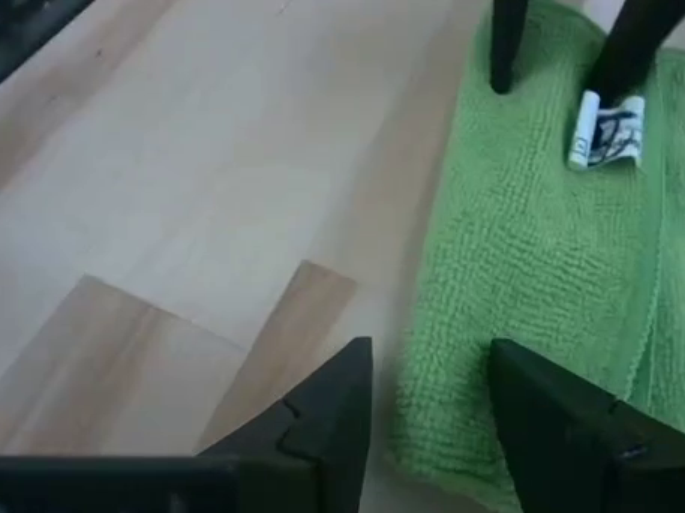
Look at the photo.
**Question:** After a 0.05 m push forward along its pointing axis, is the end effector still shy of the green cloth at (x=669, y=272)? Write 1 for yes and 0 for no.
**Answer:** 0

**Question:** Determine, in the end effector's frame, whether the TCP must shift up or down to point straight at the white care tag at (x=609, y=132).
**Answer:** The gripper should go up.

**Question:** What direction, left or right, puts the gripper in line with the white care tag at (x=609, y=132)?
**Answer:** I'd say right.

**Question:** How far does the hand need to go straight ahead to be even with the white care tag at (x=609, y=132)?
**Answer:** I'd say 0.052 m.

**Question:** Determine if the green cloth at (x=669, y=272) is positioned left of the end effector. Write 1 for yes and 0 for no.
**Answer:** 0

